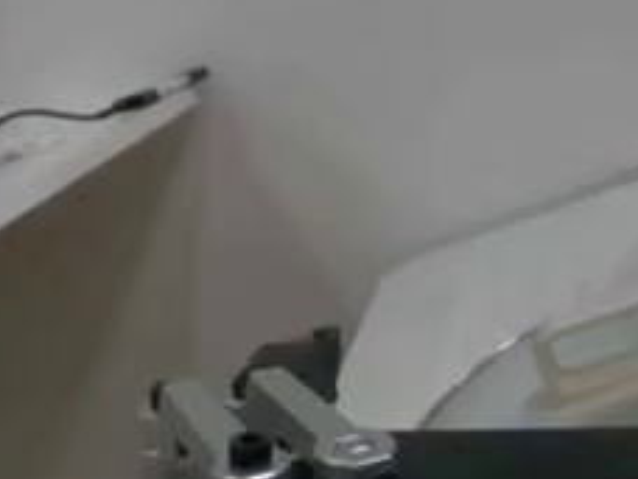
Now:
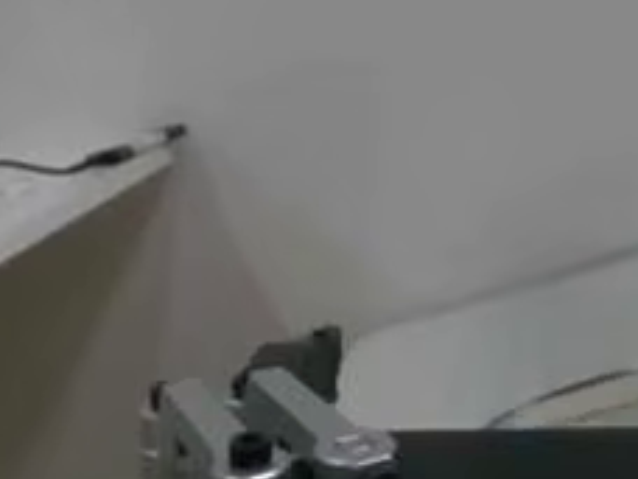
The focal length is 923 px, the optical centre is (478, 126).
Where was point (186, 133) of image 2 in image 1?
[208, 75]
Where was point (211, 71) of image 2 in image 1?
[228, 10]
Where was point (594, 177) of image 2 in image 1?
[616, 92]
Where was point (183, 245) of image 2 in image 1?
[214, 184]
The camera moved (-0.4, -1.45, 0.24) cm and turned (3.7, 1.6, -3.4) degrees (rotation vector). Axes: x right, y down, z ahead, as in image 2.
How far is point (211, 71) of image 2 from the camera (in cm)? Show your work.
Match in image 1: (228, 10)
Lens distortion: small
Corrected for the turn = (228, 10) rotated by (-3.7, -1.6, 3.4) degrees = (207, 54)
Shift in y = 54 - 71 = -17 px
Pixels from centre = 54 - 126 = -72 px
Depth = (focal length × move down - pixels from centre × move ahead) / shift = (923 × (-1.45) - (-72) × 0.24) / (-17) = (-1338.35 - (-17.28)) / (-17) = -1321.07 / (-17) = 77.7 cm
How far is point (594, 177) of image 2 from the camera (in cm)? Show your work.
Match in image 1: (616, 92)
Lens distortion: small
Corrected for the turn = (616, 92) rotated by (-3.7, -1.6, 3.4) degrees = (590, 159)
Shift in y = 159 - 177 = -18 px
Pixels from centre = 159 - 126 = 33 px
Depth = (focal length × move down - pixels from centre × move ahead) / shift = (923 × (-1.45) - 33 × 0.24) / (-18) = (-1338.35 - 7.92) / (-18) = -1346.27 / (-18) = 74.8 cm
